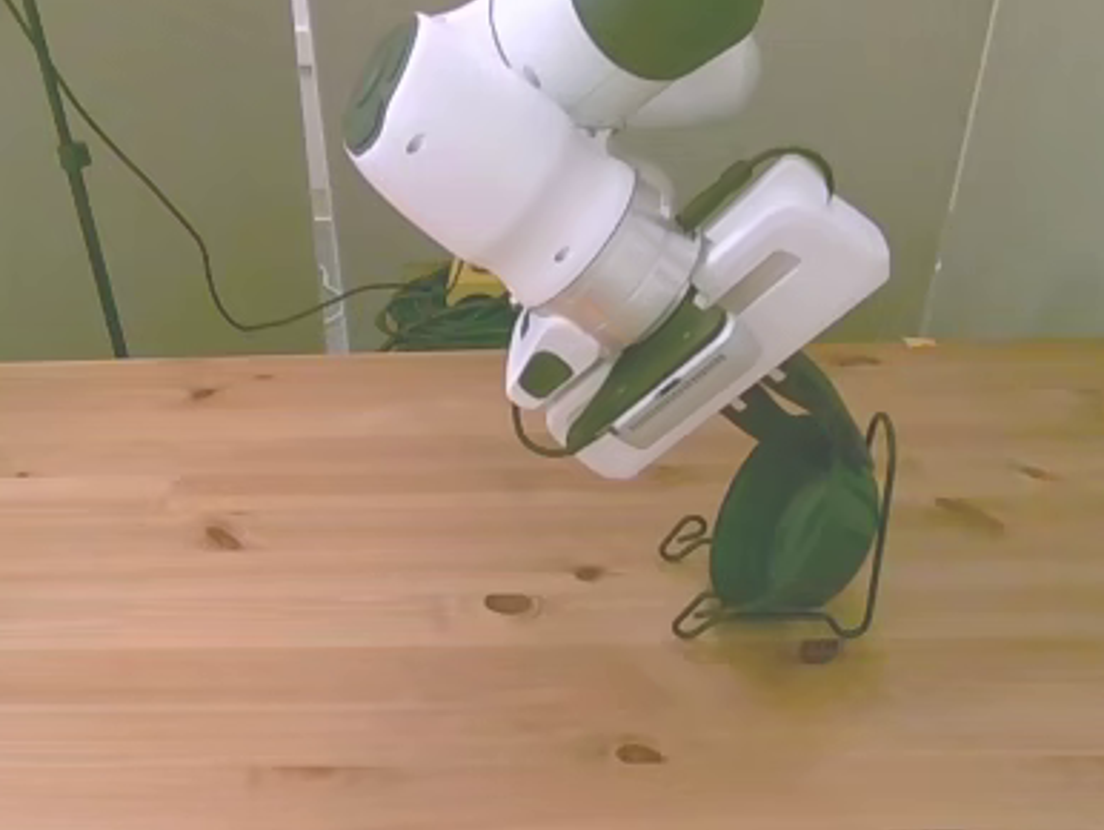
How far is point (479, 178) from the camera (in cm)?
51.1
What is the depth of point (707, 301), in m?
0.569
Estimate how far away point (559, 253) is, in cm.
53.3
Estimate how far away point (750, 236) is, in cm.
54.0
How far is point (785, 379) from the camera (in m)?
0.599
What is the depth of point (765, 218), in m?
0.534
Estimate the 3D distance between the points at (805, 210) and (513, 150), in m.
0.141
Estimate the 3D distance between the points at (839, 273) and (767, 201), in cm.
5.3
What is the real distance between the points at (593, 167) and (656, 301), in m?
0.071
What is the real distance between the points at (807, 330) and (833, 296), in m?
0.023
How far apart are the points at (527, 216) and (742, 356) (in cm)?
14.4
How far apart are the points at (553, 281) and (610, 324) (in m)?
0.036
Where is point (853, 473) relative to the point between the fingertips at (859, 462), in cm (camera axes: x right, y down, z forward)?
-0.6, 0.6, -0.8
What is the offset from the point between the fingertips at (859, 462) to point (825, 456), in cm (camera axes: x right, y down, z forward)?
-2.4, -0.3, -1.3
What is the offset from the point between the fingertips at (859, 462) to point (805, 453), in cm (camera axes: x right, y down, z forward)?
-3.5, -0.5, -1.3
